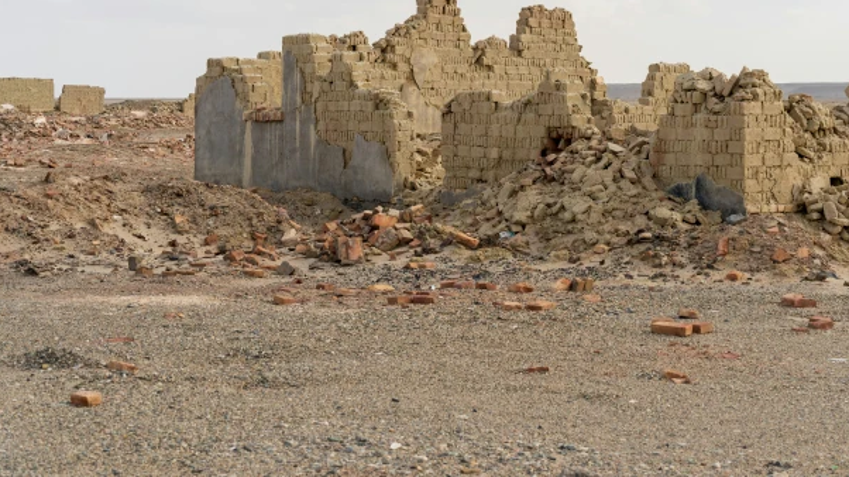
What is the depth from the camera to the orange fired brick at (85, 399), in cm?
754.3
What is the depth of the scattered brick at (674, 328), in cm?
977.3
